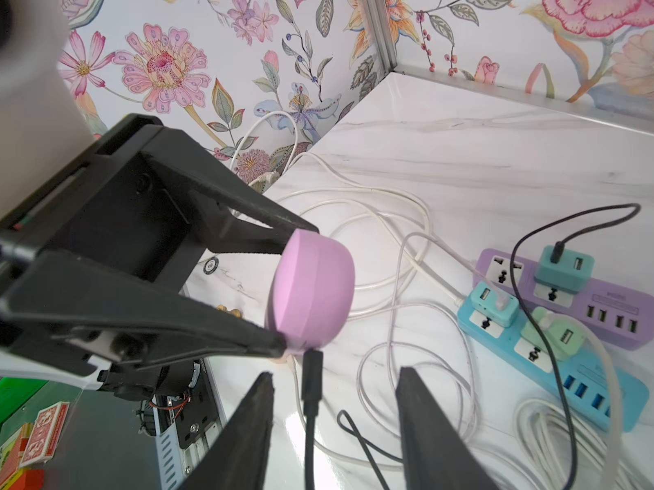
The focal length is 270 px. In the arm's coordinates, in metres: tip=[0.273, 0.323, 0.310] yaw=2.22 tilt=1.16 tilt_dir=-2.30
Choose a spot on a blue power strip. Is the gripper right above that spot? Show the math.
Blue power strip: at (581, 371)
Going straight down, the gripper lands at: (433, 439)
Gap right in the image ≈ 0.152 m
Gap up in the image ≈ 0.048 m
Image right, in the arm's axes = (cos(yaw), sin(yaw)) = (cos(2.22), sin(2.22)) = (-0.605, 0.797)
Image up, in the arm's axes = (-sin(yaw), cos(yaw)) = (-0.797, -0.605)
Move = gap right × image right + gap up × image up = 0.152 × (-0.605, 0.797) + 0.048 × (-0.797, -0.605) = (-0.130, 0.092) m
Target = tip + move = (0.273, 0.323) + (-0.130, 0.092) = (0.143, 0.415) m
Distance to move = √((-0.130)² + 0.092²) = 0.159 m
Lined up (within 0.02 m)? 0.159 ≥ 0.02, so no
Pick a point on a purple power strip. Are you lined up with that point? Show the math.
Purple power strip: at (617, 310)
Going straight down, the gripper lands at: (433, 439)
Gap right in the image ≈ 0.202 m
Gap up in the image ≈ 0.096 m
Image right, in the arm's axes = (cos(yaw), sin(yaw)) = (cos(2.22), sin(2.22)) = (-0.605, 0.797)
Image up, in the arm's axes = (-sin(yaw), cos(yaw)) = (-0.797, -0.605)
Move = gap right × image right + gap up × image up = 0.202 × (-0.605, 0.797) + 0.096 × (-0.797, -0.605) = (-0.199, 0.103) m
Target = tip + move = (0.273, 0.323) + (-0.199, 0.103) = (0.074, 0.426) m
Distance to move = √((-0.199)² + 0.103²) = 0.224 m
Lined up (within 0.02 m)? 0.224 ≥ 0.02, so no
